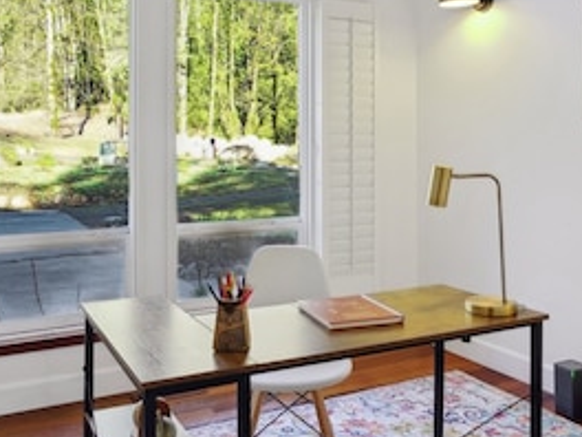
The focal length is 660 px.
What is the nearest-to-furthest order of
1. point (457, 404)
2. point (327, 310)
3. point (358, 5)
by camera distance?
point (327, 310) → point (457, 404) → point (358, 5)

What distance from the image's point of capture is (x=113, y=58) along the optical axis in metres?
3.52

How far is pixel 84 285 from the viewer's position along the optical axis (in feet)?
11.8

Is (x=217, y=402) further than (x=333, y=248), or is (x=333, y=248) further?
(x=333, y=248)

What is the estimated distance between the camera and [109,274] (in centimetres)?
364

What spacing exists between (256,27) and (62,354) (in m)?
2.10

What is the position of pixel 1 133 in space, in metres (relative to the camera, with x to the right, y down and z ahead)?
(-1.44, -0.44, 3.36)

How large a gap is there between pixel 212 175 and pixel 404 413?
5.50 ft

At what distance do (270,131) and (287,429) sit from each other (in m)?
1.77

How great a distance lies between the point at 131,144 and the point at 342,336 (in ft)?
6.72

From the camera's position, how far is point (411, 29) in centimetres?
433

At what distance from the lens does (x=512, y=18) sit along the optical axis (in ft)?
11.6

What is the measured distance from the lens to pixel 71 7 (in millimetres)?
3425

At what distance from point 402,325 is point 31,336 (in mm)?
2183

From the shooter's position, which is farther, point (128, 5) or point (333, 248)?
point (333, 248)

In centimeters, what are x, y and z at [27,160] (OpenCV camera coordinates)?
(-133, -31, 342)

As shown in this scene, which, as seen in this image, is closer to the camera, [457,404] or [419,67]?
[457,404]

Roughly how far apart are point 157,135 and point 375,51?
1.55 meters

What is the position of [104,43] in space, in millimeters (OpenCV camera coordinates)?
(-984, -940, 3504)

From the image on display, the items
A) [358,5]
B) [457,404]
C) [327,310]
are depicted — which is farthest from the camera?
[358,5]

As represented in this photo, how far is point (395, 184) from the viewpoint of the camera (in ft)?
14.3

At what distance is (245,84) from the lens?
3.93m

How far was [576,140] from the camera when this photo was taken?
3.21 meters
